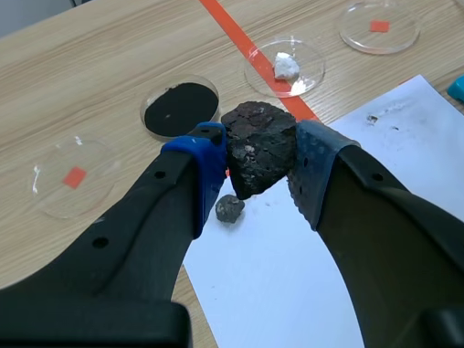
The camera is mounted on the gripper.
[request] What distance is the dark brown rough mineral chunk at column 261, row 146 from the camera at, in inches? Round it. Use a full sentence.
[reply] The camera sees the dark brown rough mineral chunk at column 261, row 146 at a depth of 5 in.
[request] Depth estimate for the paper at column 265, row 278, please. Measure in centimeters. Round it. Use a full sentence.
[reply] From where the picture was taken, the paper at column 265, row 278 is about 28 cm away.
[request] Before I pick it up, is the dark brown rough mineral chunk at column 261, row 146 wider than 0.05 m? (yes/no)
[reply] No.
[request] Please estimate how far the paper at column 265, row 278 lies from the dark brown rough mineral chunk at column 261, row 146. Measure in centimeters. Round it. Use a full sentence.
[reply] The straight-line distance between the paper at column 265, row 278 and the dark brown rough mineral chunk at column 261, row 146 is 19 cm.
